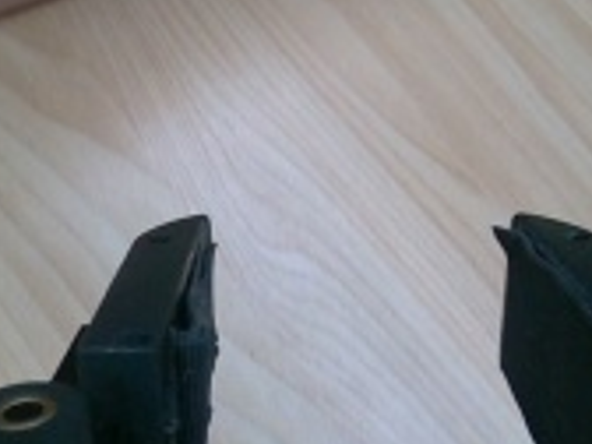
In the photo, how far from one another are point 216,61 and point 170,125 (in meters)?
0.033

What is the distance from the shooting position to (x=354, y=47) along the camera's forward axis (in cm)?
29.3

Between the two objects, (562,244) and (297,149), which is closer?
(562,244)

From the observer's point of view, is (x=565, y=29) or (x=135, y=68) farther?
(x=565, y=29)

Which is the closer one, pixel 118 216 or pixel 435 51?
pixel 118 216

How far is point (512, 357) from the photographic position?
9.8 cm

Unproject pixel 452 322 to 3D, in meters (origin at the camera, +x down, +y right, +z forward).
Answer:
(0.033, 0.051, 0.249)

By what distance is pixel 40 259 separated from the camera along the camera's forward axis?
0.743ft

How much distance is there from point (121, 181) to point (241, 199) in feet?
0.127

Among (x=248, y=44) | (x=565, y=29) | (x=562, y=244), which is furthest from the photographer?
(x=565, y=29)

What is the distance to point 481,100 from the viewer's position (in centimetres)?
29.7

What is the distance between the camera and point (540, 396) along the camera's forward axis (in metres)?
0.090

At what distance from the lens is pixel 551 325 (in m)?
0.087

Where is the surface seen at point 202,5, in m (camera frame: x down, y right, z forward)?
(-0.081, -0.035, 0.285)

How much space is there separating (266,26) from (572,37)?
134 millimetres

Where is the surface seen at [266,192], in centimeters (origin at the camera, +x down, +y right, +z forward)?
(-1.0, -1.0, 25.5)

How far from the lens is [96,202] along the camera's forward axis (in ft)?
0.784

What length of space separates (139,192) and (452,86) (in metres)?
0.129

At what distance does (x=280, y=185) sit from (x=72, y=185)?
2.64 inches

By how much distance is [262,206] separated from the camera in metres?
0.253

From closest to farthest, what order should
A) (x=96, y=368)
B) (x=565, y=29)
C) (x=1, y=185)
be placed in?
(x=96, y=368) → (x=1, y=185) → (x=565, y=29)

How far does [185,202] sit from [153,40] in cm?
6.6

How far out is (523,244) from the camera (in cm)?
9.4
